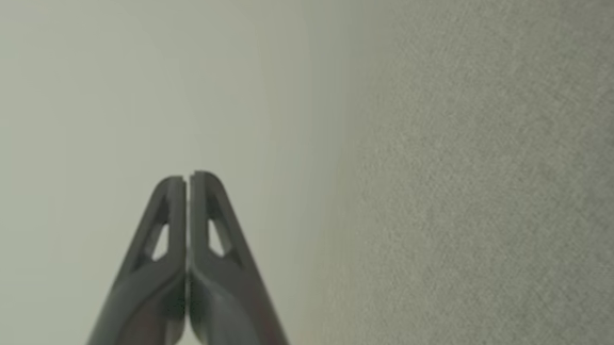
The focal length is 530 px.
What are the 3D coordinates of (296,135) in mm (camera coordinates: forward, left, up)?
(829, 18, 57)

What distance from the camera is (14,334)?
3.156 ft

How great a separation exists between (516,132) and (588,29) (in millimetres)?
50

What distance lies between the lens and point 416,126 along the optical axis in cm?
31.9

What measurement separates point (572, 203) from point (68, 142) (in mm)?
729

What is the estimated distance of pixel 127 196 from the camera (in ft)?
2.754

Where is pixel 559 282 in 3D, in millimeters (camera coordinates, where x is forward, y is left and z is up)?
(209, -86, -38)

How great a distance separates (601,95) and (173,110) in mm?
654

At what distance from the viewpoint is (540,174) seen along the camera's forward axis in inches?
8.58

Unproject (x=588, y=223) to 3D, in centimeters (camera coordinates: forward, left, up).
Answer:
(19.6, -9.0, -1.6)

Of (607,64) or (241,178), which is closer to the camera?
(607,64)

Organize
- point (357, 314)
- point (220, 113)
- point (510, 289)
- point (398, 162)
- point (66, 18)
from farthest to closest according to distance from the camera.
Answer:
point (220, 113)
point (66, 18)
point (357, 314)
point (398, 162)
point (510, 289)

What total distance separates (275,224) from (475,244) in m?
0.675

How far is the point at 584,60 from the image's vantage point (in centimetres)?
19.8

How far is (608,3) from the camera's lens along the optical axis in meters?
0.188

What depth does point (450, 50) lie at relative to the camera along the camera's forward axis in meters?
0.284

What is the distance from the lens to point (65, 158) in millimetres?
780

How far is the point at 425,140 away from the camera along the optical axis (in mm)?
305

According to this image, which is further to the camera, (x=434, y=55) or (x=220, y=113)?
(x=220, y=113)

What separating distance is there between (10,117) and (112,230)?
261mm

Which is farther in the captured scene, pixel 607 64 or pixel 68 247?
pixel 68 247

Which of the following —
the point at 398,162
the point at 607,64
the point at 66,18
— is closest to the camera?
the point at 607,64

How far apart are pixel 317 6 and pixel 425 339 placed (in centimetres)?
53.4
